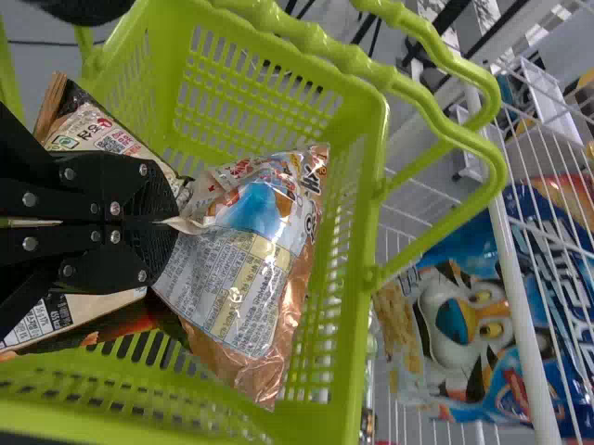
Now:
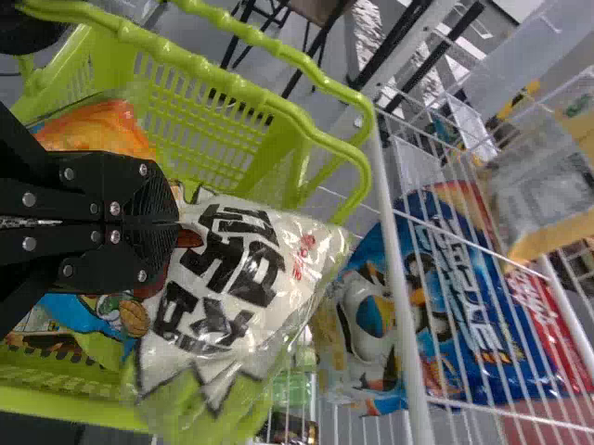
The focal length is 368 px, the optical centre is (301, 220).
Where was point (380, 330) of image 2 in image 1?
[465, 338]
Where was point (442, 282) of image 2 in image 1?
[542, 292]
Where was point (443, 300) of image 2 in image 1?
[544, 313]
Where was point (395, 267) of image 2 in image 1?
[515, 291]
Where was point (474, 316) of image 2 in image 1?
[583, 335]
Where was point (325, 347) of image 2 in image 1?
[398, 347]
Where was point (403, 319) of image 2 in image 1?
[528, 356]
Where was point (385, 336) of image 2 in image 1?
[470, 345]
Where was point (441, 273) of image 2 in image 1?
[542, 281]
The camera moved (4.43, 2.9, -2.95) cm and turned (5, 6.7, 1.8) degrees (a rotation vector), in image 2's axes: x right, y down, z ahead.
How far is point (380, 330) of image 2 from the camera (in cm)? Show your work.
Same point in image 1: (465, 338)
Lens distortion: small
With the camera's turn undone = (465, 338) rotated by (-5, -6.7, -1.8) degrees = (424, 364)
Parallax in x = 424 - 380 = 44 px
Pixels from centre = 424 - 301 = 123 px
Depth = (focal length × move right - pixels from centre × move ahead) / parallax = (368 × 4.43 - 123 × (-2.95)) / 44 = (1630.24 - (-362.85)) / 44 = 1993.09 / 44 = 45.3 cm
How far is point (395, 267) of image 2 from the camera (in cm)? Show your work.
Same point in image 1: (515, 291)
Lens distortion: small
With the camera's turn undone = (515, 291) rotated by (-5, -6.7, -1.8) degrees = (467, 314)
Parallax in x = 467 - 395 = 72 px
Pixels from centre = 467 - 301 = 166 px
Depth = (focal length × move right - pixels from centre × move ahead) / parallax = (368 × 4.43 - 166 × (-2.95)) / 72 = (1630.24 - (-489.7)) / 72 = 2119.94 / 72 = 29.4 cm
